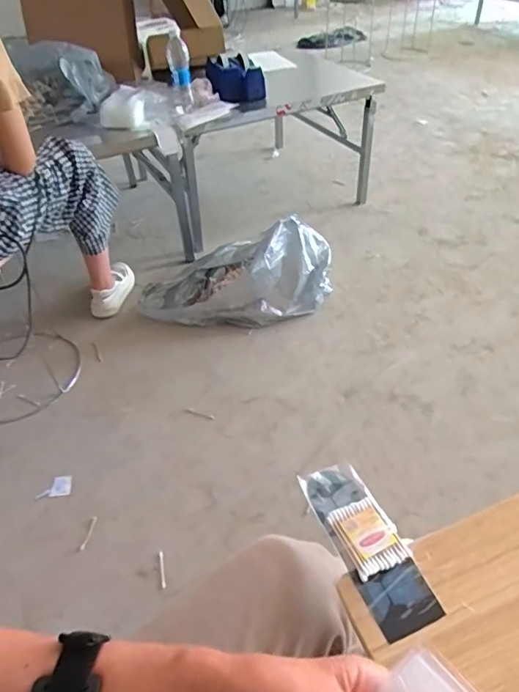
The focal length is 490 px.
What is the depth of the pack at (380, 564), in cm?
49.3
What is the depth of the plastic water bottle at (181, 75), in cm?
153.8
